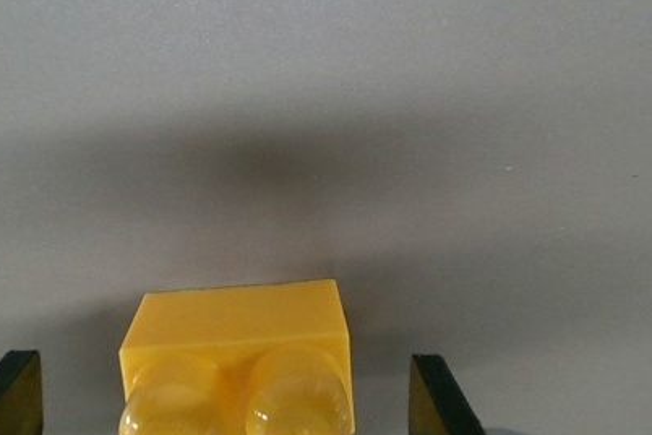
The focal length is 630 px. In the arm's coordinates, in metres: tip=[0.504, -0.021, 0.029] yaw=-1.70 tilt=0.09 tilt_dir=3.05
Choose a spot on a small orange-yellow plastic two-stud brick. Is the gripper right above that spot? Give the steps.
Small orange-yellow plastic two-stud brick: pixel (247, 362)
Spot straight below the gripper: (228, 365)
Gap right in the picture ≈ 0.005 m
Gap up in the picture ≈ 0.000 m
Picture right, in the arm's axes = (cos(yaw), sin(yaw)) = (cos(-1.70), sin(-1.70)) = (-0.129, -0.992)
Picture up, in the arm's axes = (-sin(yaw), cos(yaw)) = (0.992, -0.129)
Move = gap right × picture right + gap up × picture up = 0.005 × (-0.129, -0.992) + 0.000 × (0.992, -0.129) = (-0.001, -0.005) m
New position = tip + move = (0.504, -0.021) + (-0.001, -0.005) = (0.503, -0.026) m
Distance to move = √((-0.001)² + (-0.005)²) = 0.005 m
Lined up (within 0.02 m)? 0.005 < 0.02, so yes
